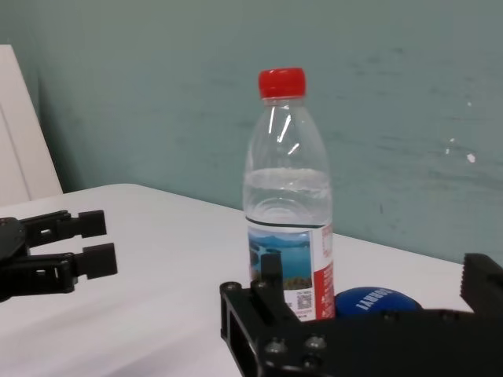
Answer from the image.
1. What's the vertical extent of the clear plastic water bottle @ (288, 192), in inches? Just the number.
8.9
